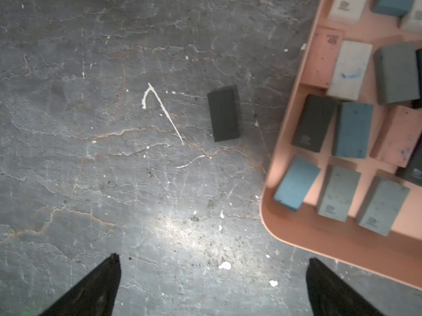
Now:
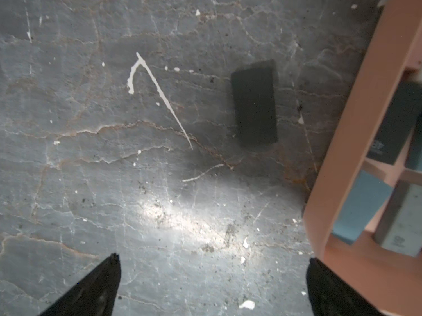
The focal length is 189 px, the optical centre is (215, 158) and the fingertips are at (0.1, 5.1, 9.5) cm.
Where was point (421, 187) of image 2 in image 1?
[341, 168]
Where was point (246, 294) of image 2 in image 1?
[224, 257]
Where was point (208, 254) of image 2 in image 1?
[195, 223]
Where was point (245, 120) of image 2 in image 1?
[217, 124]
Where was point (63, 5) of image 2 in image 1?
[105, 56]
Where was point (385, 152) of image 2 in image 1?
[312, 143]
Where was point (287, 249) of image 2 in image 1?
[253, 219]
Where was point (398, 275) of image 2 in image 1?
[334, 237]
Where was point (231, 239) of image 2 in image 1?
[211, 211]
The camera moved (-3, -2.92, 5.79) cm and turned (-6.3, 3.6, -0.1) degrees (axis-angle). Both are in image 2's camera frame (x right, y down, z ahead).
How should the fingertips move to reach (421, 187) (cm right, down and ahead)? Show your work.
Match in image 1: (341, 168)
Lens distortion: small
Without the rotation = (341, 168) rotated by (6.3, -3.6, 0.1) degrees = (325, 147)
Disparity in x = 325 - 421 = -96 px
Pixels from centre = 325 - 215 = 110 px
Depth = (focal length * move right - pixels from centre * move ahead) / disparity = (189 * (-3) - 110 * 5.79) / (-96) = (-567 - 636.9) / (-96) = -1203.9 / (-96) = 12.5 cm
Right of the camera = (x - centre x) * depth / focal length = (421 - 215) * 12.5 / 189 = 13.6 cm
Down from the camera = (y - centre y) * depth / focal length = (187 - 158) * 12.5 / 189 = 1.9 cm
From the fingertips = (right, down, depth) - fingertips = (13.6, 1.9, 12.5) - (0.1, 5.1, 9.5) = (13.5, -3.2, 3.0) cm
Between the fingers? no
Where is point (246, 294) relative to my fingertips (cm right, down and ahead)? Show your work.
Match in image 1: (224, 257)
Lens distortion: small
Without the rotation = (224, 257) rotated by (6.3, -3.6, 0.1) degrees = (212, 232)
Disparity in y = 232 - 294 = -62 px
Pixels from centre = 232 - 158 = 74 px
Depth = (focal length * move down - pixels from centre * move ahead) / disparity = (189 * (-2.92) - 74 * 5.79) / (-62) = (-551.88 - 428.46) / (-62) = -980.34 / (-62) = 15.8 cm
Right of the camera: about 2.6 cm
Down from the camera: about 10.6 cm
From the fingertips = (right, down, depth) - fingertips = (2.6, 10.6, 15.8) - (0.1, 5.1, 9.5) = (2.5, 5.5, 6.3) cm
Between the fingers? no
